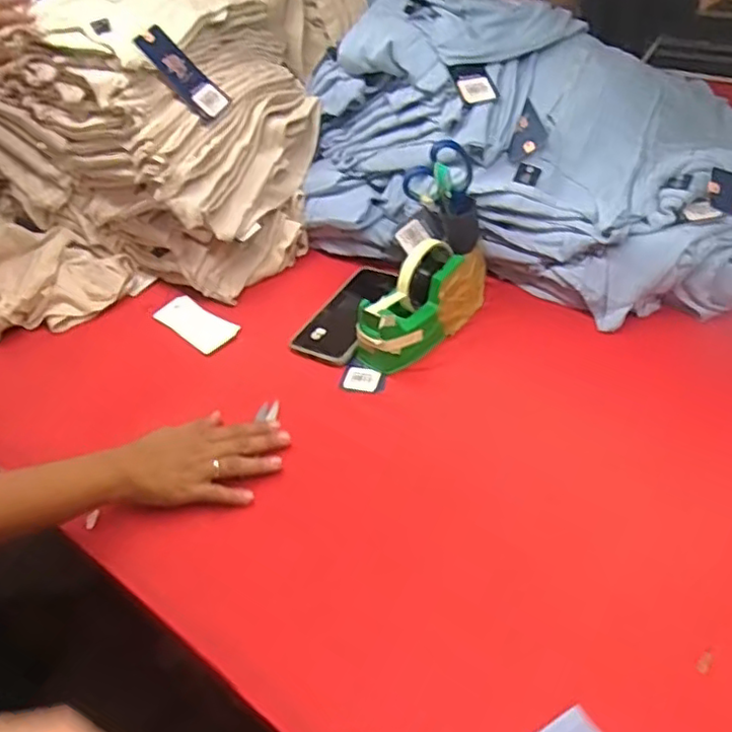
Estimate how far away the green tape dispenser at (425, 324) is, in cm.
72.3
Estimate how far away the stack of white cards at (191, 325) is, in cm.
81.1
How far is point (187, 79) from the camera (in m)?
0.776
